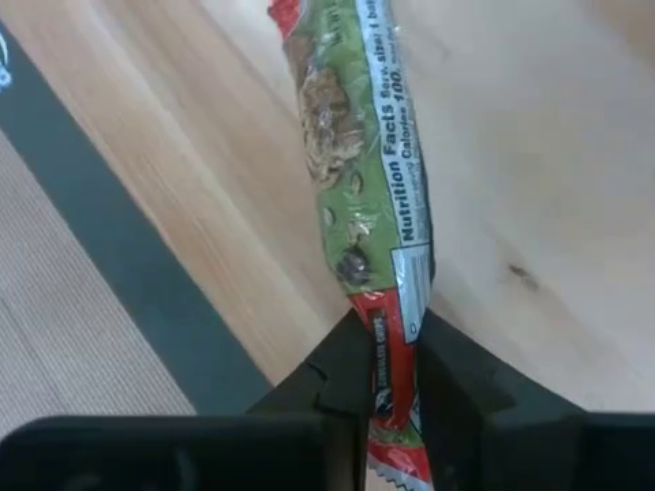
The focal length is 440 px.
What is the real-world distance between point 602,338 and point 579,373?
0.012 m

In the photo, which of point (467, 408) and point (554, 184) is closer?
point (467, 408)

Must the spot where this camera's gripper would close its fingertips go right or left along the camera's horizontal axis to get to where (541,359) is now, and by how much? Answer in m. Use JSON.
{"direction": "right", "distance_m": 0.049}

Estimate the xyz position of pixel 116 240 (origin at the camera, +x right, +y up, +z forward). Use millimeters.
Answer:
(-74, 2, 158)

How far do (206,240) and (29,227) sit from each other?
2.72 inches

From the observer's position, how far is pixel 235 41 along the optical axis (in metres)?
0.160

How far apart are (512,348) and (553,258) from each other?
0.099ft

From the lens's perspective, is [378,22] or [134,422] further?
[378,22]

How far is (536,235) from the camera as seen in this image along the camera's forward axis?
134 mm

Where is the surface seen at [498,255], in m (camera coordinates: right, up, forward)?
(0.053, -0.003, 0.135)

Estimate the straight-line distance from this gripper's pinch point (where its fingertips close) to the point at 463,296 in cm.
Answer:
3.8

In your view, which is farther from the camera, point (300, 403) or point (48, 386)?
point (48, 386)

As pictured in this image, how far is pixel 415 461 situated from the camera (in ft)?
0.317

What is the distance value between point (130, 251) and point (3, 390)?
66 mm

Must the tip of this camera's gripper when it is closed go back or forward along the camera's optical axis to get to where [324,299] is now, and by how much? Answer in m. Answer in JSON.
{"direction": "forward", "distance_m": 0.034}

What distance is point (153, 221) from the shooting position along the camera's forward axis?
0.512ft

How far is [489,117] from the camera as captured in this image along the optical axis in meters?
0.141

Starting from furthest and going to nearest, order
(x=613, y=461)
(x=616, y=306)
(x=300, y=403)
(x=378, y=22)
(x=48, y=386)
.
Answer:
(x=48, y=386) > (x=616, y=306) > (x=378, y=22) > (x=300, y=403) > (x=613, y=461)

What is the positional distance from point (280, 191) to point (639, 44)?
124mm

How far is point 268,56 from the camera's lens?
15.7cm

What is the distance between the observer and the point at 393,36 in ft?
0.321

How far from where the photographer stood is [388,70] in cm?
9.5

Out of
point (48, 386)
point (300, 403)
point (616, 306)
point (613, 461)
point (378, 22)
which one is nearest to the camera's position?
point (613, 461)

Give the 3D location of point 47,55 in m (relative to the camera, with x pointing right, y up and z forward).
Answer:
(-0.108, 0.073, 0.174)

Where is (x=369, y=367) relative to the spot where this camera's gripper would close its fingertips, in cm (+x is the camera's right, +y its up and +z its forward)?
(-0.7, -0.3, -3.0)

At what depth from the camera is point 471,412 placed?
62 millimetres
